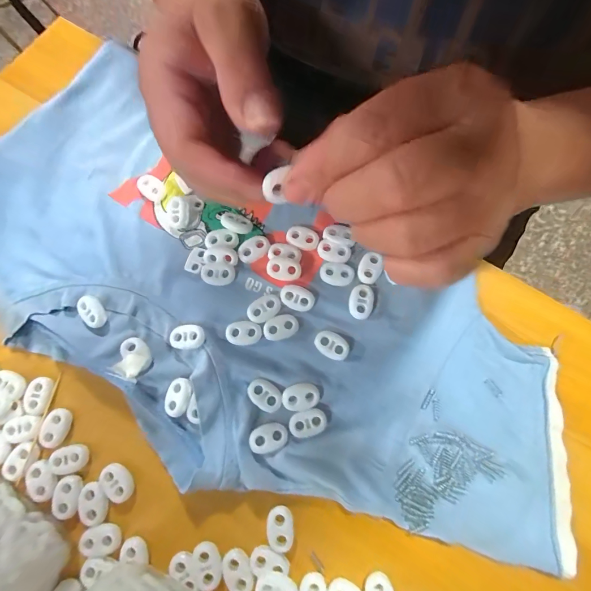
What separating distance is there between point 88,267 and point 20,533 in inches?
5.92

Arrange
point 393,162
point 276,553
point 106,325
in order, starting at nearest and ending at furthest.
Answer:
point 393,162, point 276,553, point 106,325

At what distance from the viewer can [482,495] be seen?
7.39 inches

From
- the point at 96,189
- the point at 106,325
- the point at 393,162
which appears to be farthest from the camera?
the point at 96,189

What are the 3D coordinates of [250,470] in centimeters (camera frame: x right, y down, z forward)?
(-2.5, 9.9, 19.3)

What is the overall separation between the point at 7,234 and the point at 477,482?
340 millimetres

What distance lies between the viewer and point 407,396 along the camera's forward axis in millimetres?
200

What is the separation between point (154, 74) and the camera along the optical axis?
14.2 centimetres

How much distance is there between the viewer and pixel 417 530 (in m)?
0.185

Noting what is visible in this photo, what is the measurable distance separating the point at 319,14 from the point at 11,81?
26.0 centimetres

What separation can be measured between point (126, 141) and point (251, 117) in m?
0.168

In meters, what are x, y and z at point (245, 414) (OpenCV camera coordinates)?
(-0.029, 0.071, 0.201)

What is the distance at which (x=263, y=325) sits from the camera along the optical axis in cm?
21.4

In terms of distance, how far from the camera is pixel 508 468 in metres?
0.189

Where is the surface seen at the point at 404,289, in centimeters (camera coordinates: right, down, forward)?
(7.2, -0.4, 21.5)

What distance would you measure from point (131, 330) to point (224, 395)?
77 mm

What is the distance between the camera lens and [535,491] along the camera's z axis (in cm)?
18.4

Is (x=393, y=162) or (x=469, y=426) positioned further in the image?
(x=469, y=426)

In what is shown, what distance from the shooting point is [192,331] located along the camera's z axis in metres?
0.209

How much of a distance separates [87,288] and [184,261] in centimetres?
6.5

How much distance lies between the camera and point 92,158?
9.86 inches

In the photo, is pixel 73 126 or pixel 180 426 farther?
pixel 73 126

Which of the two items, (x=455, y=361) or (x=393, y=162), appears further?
(x=455, y=361)
